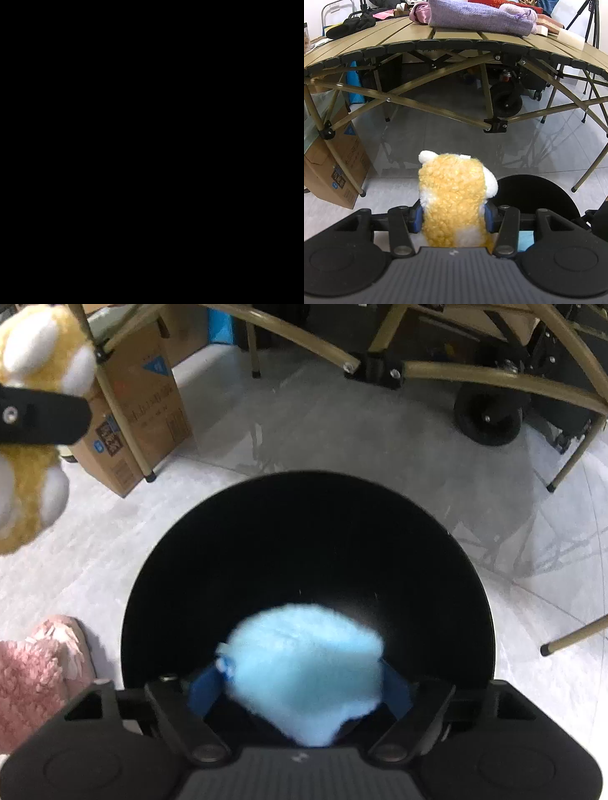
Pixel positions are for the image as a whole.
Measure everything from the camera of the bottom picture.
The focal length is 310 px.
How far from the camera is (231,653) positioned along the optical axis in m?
0.12

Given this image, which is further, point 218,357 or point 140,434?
point 218,357

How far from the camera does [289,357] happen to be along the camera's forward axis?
83.5 cm

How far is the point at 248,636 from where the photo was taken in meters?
0.13

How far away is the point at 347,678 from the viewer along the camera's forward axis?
11.3cm

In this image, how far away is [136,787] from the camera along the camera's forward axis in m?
0.04

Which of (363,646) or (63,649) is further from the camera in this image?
(63,649)

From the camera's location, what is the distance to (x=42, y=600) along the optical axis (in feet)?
1.51

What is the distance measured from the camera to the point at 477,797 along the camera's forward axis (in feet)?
0.11

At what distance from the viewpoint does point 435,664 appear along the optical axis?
8.42 inches

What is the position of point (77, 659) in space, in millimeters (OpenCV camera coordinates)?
(-338, 147, 346)

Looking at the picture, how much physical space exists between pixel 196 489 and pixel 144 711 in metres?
0.54

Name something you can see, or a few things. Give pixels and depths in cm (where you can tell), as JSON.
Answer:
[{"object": "pink fluffy slipper", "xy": [21, 670]}, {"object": "light blue plush ball", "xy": [306, 662], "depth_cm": 11.6}, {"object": "round black bin", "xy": [309, 555]}]

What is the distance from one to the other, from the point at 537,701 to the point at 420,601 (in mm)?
388

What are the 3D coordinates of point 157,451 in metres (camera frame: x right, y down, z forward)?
(-0.312, -0.223, 0.586)

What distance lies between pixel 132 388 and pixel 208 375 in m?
0.43

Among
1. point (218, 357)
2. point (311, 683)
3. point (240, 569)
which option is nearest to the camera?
point (311, 683)

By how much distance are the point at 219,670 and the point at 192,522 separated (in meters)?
0.11
